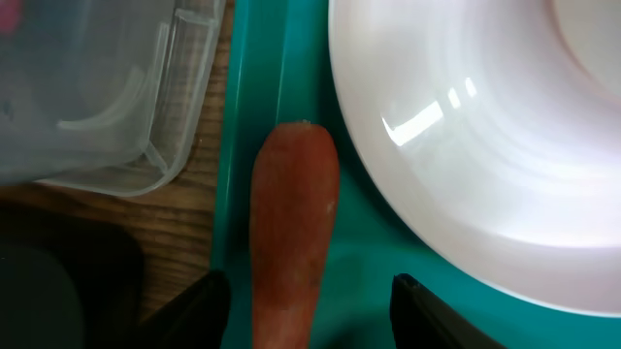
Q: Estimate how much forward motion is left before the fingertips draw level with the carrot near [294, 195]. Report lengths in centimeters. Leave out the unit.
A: 1.5
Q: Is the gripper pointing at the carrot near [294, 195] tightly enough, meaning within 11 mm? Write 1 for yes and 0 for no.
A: 0
